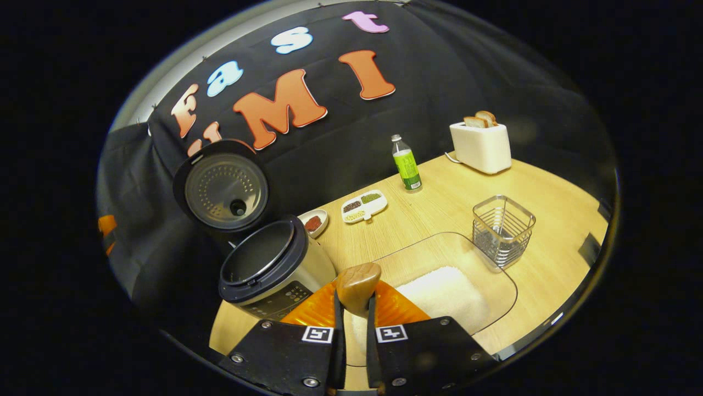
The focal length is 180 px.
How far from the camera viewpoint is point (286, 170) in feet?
2.50

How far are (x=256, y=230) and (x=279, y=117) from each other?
0.55m

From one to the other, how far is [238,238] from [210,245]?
720 mm

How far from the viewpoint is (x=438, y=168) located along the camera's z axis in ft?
2.13

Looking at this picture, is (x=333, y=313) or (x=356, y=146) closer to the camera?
(x=333, y=313)

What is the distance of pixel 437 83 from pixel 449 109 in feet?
0.51

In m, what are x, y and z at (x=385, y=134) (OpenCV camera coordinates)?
(0.147, -0.342, 0.713)

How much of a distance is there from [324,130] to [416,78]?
0.51m

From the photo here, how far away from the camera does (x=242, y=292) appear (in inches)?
8.17

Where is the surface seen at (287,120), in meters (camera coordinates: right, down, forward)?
(-0.277, -0.396, 0.636)

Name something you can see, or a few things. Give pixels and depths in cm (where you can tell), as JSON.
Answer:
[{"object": "wire chopstick holder", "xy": [502, 228]}, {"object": "white toaster", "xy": [481, 146], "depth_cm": 38.9}, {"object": "rice cooker", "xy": [268, 269], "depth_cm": 23.5}, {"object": "wooden spoon", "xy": [358, 284], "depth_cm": 9.1}, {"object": "wooden table", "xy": [439, 203], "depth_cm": 45.4}, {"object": "green-labelled bottle", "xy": [407, 164], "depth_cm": 51.8}]

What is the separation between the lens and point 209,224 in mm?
320

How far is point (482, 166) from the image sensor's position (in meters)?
0.43

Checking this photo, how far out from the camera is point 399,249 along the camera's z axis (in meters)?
0.38

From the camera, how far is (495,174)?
41.8cm

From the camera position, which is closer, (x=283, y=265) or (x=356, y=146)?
(x=283, y=265)

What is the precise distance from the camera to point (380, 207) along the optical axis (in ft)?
1.84

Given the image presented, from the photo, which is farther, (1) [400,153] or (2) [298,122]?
(2) [298,122]
